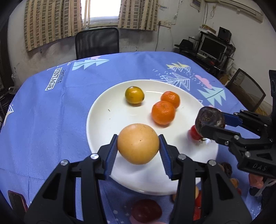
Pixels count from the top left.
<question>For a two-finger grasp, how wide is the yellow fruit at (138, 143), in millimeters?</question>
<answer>43</answer>
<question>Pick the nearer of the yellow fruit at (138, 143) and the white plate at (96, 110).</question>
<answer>yellow fruit</answer>
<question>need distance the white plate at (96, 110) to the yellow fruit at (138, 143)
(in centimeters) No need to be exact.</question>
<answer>12</answer>
